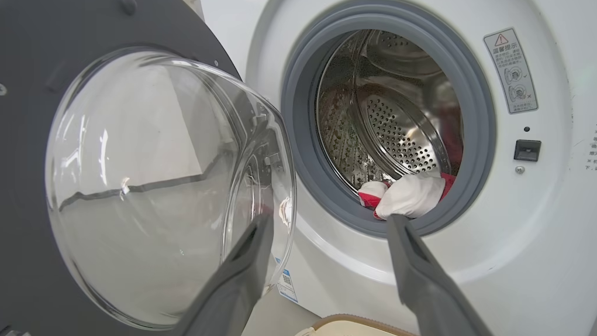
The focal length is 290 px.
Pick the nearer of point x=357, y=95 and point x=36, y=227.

Point x=36, y=227.

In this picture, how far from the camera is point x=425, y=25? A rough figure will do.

Around 0.29 metres.

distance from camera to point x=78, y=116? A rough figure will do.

Around 0.21 metres.

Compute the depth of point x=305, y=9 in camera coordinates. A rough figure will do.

Around 0.39 metres.

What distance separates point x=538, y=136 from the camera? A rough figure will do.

Around 0.26 metres.

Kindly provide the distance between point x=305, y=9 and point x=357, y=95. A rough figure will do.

Around 0.35 metres.

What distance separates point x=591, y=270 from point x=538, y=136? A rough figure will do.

Around 0.14 metres.

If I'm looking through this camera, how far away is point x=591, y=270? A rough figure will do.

Around 0.25 metres.

